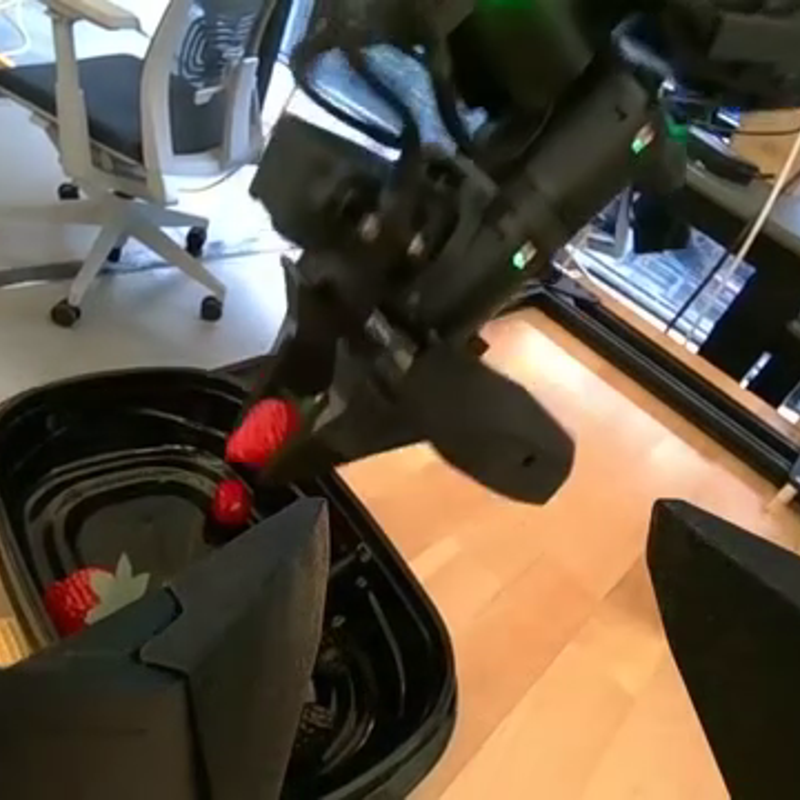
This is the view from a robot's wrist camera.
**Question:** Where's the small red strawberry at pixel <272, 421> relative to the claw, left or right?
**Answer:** left

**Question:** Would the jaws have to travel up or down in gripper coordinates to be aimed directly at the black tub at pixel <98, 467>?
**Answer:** down

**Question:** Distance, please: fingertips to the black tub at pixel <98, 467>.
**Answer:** 29.2 centimetres

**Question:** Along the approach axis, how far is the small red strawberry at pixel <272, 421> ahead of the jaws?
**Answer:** 19.2 centimetres

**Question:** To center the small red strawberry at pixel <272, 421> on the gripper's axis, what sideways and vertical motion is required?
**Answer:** left: 7.0 centimetres, down: 5.6 centimetres

